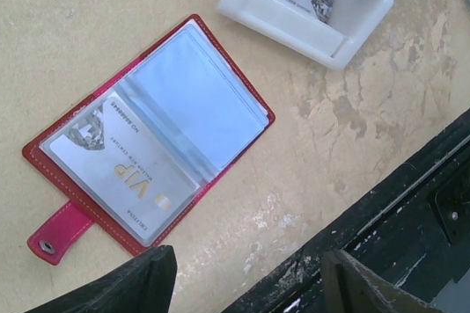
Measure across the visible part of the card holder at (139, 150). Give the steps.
True span ≈ 18.9 cm
Edges: (28, 244), (243, 74)
Apparent span = √((243 - 28)² + (244 - 74)²) = 274 px
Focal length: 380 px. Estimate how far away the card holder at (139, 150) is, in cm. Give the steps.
Distance = focal length × true span / apparent span = 380 × 18.9 / 274 = 26.2 cm
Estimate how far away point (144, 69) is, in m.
0.261
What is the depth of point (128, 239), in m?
0.258
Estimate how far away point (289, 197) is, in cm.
33.4
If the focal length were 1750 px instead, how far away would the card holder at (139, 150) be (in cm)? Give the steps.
Distance = focal length × true span / apparent span = 1750 × 18.9 / 274 = 120.7 cm
